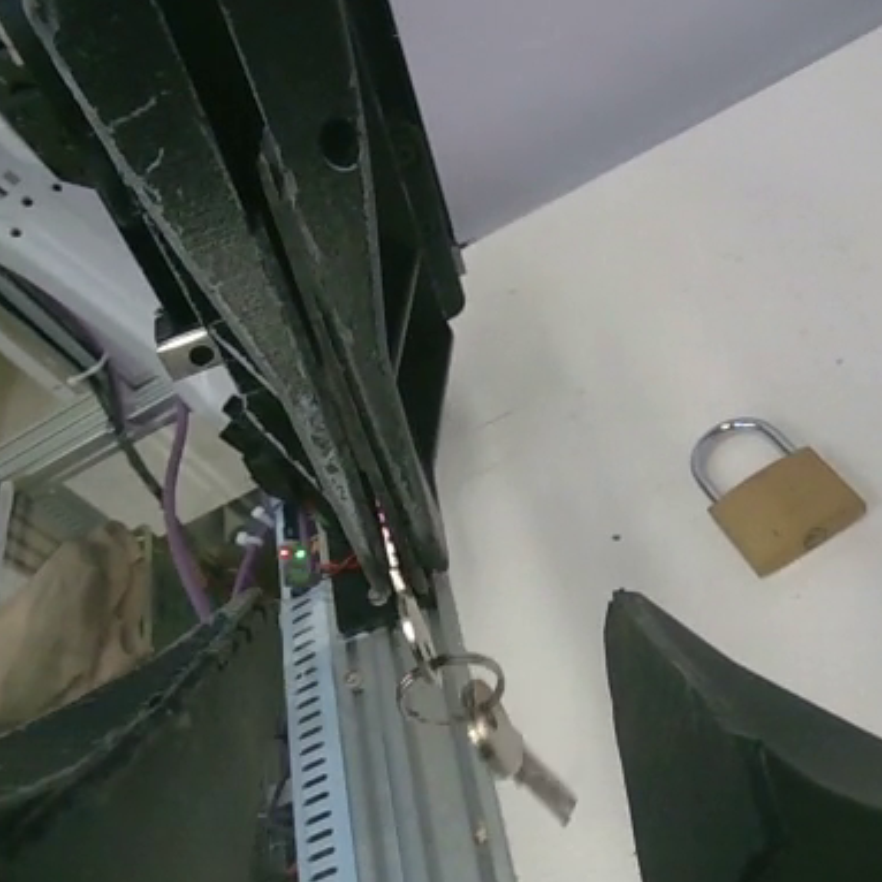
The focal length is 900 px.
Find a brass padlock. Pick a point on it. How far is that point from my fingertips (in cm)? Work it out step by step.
Where the fingertips would meet: pixel (443, 607), depth ≈ 14.9 cm
Brass padlock: pixel (795, 505), depth ≈ 47.9 cm
Ahead = object depth − fingertip depth = 47.9 − 14.9 = 33.0 cm
Right of the fingertips ≈ 18.5 cm
Down from the fingertips ≈ -1.5 cm
Straight-line distance = √(ahead² + right² + down²) = √(33.0² + 18.5² + (-1.5)²) = 37.9 cm
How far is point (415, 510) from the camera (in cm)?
17.1
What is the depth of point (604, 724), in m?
0.478
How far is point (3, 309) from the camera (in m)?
0.791
